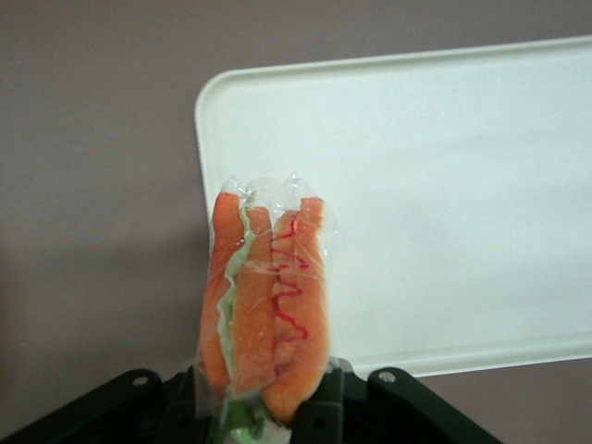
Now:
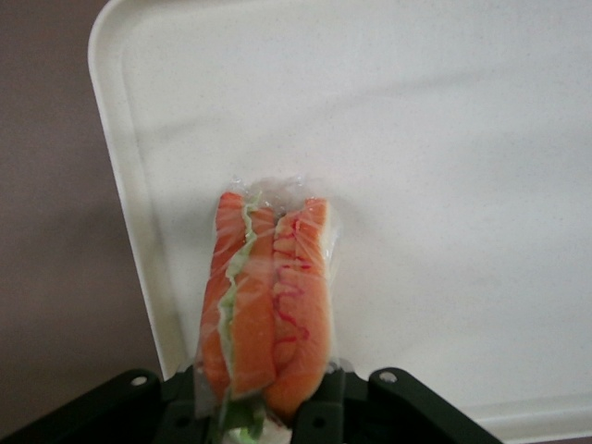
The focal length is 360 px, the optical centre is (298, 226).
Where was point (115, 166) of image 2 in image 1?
[206, 179]
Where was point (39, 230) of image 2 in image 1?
[147, 220]
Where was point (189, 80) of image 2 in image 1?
[254, 127]
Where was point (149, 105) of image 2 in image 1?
[228, 142]
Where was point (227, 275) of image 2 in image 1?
moved
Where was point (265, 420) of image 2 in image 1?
moved
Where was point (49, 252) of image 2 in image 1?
[153, 235]
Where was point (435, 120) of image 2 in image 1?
[406, 156]
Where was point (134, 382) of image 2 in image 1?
on the gripper
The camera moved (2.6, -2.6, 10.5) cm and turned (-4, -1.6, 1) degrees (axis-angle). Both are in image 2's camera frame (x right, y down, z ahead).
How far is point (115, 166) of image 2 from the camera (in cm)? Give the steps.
Same point in image 1: (206, 179)
Lens distortion: small
Corrected for the turn = (206, 179) rotated by (4, 1.6, -1) degrees = (215, 155)
Shift in x = 215 - 115 = 100 px
Pixels from centre = 215 - 298 = -83 px
Depth = (focal length × move right - pixels from centre × move ahead) / shift = (360 × 2.6 - (-83) × 10.5) / 100 = (936 - (-871.5)) / 100 = 1807.5 / 100 = 18.1 cm
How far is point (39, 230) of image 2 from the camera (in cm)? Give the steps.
Same point in image 1: (147, 220)
Lens distortion: small
Corrected for the turn = (147, 220) rotated by (4, 1.6, -1) degrees = (158, 198)
Shift in x = 158 - 39 = 119 px
Pixels from centre = 158 - 298 = -140 px
Depth = (focal length × move right - pixels from centre × move ahead) / shift = (360 × 2.6 - (-140) × 10.5) / 119 = (936 - (-1470)) / 119 = 2406 / 119 = 20.2 cm
